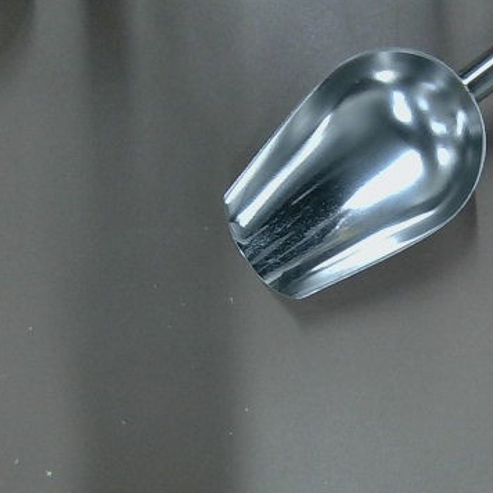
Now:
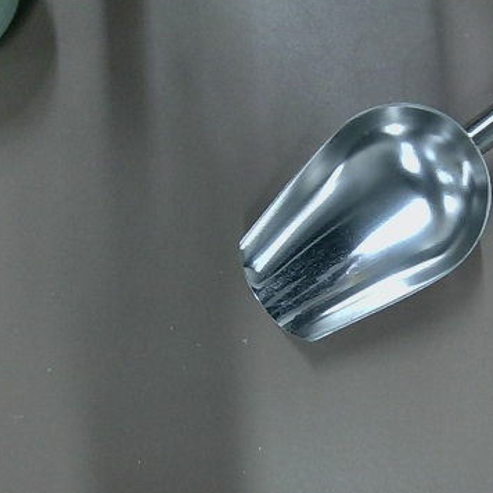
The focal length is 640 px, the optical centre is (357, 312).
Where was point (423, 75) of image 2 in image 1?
[417, 21]
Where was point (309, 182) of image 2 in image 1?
[296, 133]
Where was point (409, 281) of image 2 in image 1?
[400, 237]
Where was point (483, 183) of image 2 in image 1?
[478, 134]
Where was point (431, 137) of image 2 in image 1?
[424, 85]
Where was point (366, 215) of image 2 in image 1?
[356, 168]
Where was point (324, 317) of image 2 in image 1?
[312, 274]
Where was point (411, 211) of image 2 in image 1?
[403, 163]
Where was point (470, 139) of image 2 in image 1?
[464, 86]
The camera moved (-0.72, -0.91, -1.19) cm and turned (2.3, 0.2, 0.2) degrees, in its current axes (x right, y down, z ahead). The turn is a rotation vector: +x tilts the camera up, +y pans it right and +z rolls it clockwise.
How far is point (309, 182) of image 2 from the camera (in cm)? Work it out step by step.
Match in image 1: (296, 133)
Lens distortion: small
Without the rotation = (296, 133) rotated by (-2.3, -0.2, -0.2) degrees = (294, 161)
Shift in y = 161 - 182 = -21 px
Pixels from centre = 161 - 312 = -151 px
Depth = (focal length * move down - pixels from centre * move ahead) / shift = (640 * (-0.91) - (-151) * (-1.19)) / (-21) = (-582.4 - 179.69) / (-21) = -762.09 / (-21) = 36.3 cm
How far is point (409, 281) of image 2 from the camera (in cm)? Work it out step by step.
Match in image 1: (400, 237)
Lens distortion: small
Without the rotation = (400, 237) rotated by (-2.3, -0.2, -0.2) degrees = (397, 263)
Shift in y = 263 - 281 = -18 px
Pixels from centre = 263 - 312 = -49 px
Depth = (focal length * move down - pixels from centre * move ahead) / shift = (640 * (-0.91) - (-49) * (-1.19)) / (-18) = (-582.4 - 58.31) / (-18) = -640.71 / (-18) = 35.6 cm
